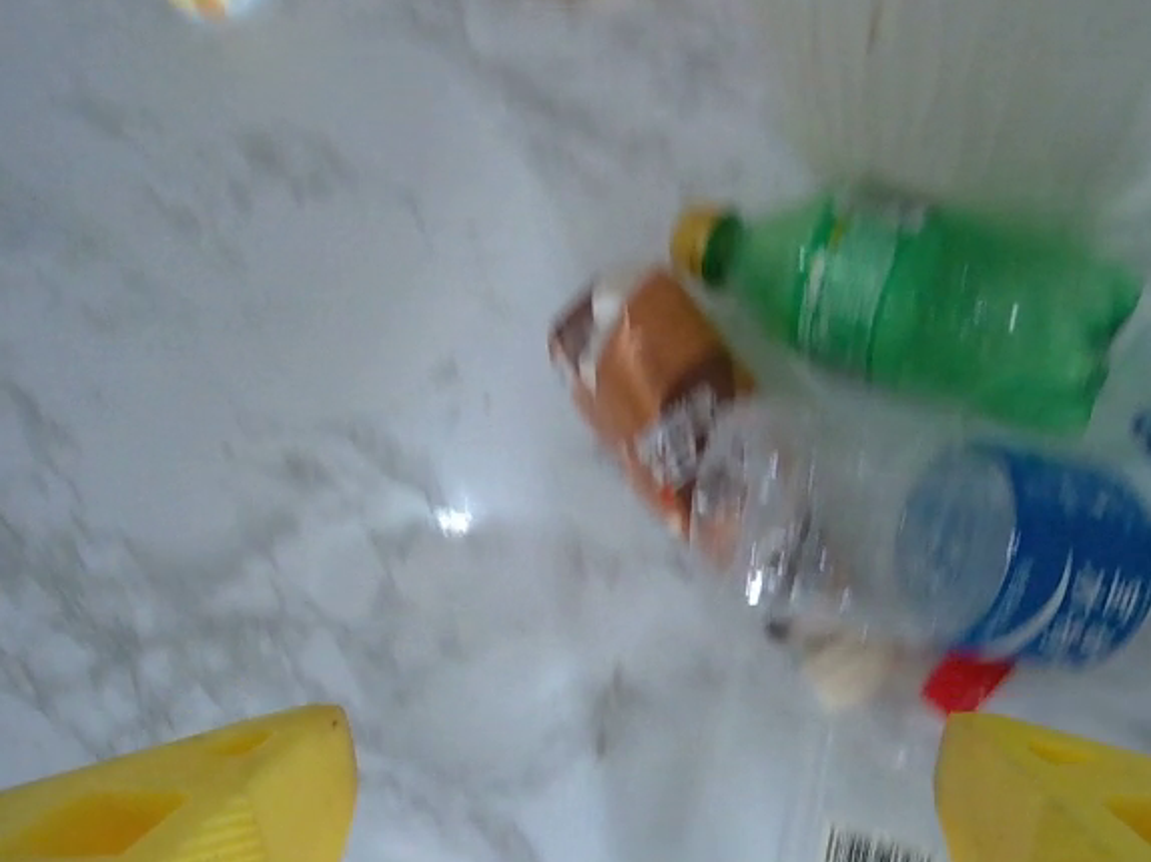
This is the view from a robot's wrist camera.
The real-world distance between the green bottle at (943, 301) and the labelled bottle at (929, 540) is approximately 85 mm.
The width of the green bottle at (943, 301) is 60 mm.
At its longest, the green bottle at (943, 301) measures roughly 155 mm.
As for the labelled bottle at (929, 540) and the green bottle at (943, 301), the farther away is the green bottle.
